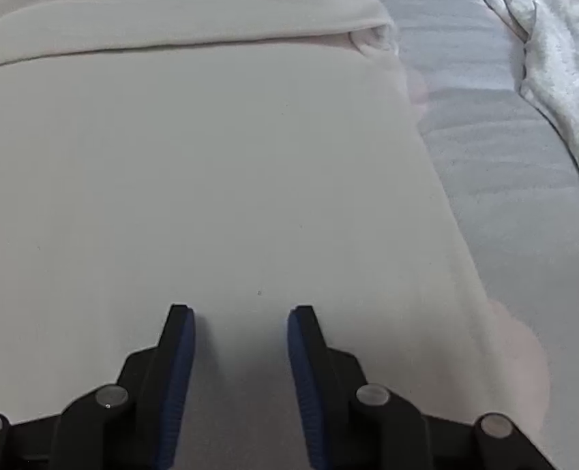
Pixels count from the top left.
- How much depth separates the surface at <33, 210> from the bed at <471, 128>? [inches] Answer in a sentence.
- Depth difference is 1.6 inches.
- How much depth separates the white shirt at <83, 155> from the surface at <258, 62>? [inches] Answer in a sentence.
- Depth difference is 1.4 inches.
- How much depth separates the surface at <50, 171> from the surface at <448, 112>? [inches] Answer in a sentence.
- Depth difference is 1.4 inches.
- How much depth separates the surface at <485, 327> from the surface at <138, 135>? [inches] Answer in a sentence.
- Depth difference is 1.2 inches.
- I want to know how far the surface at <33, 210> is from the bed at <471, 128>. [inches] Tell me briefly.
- Straight line: 7.9 inches.
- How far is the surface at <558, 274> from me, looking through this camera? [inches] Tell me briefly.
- Looks like 5.9 inches.
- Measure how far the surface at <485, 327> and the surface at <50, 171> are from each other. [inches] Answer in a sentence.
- They're about 7.2 inches apart.
